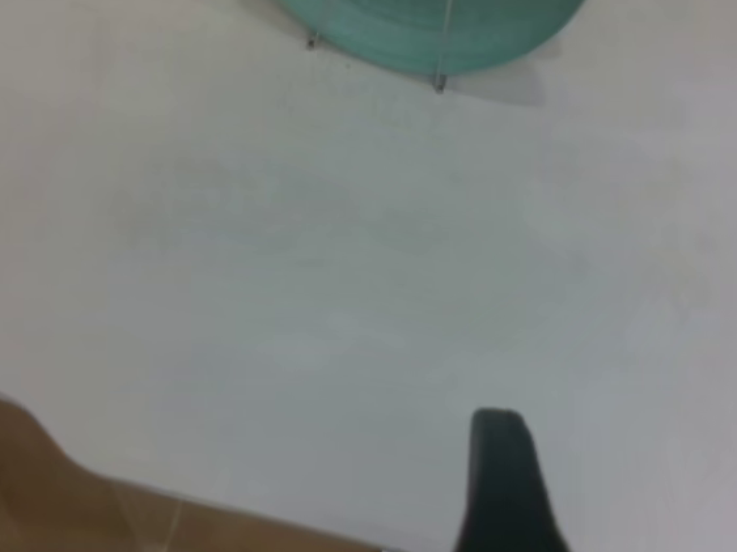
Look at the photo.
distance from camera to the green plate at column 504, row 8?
18.4 inches.
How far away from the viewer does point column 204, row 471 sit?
15.5 inches.
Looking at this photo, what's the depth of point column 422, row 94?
19.5 inches.
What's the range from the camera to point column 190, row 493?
15.3 inches.
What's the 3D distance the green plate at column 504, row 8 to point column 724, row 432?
10.5 inches.
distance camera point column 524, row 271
18.0 inches.
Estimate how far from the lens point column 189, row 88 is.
18.7 inches.
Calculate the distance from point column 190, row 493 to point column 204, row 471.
0.5 inches.
